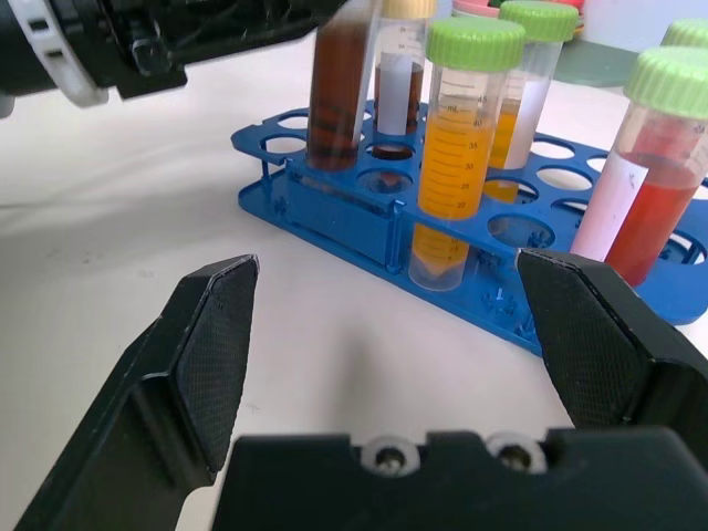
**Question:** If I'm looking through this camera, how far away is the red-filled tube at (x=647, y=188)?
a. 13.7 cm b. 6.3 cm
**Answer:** a. 13.7 cm

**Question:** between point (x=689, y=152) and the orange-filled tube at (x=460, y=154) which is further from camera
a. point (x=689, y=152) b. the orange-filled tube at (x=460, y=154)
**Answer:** b. the orange-filled tube at (x=460, y=154)

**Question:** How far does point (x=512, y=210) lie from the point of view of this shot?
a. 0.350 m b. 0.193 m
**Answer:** b. 0.193 m

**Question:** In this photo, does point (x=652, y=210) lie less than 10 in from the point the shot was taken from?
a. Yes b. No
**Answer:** a. Yes

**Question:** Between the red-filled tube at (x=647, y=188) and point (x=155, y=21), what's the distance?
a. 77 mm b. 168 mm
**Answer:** b. 168 mm

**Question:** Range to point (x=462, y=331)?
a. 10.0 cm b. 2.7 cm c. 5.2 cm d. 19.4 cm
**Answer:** d. 19.4 cm

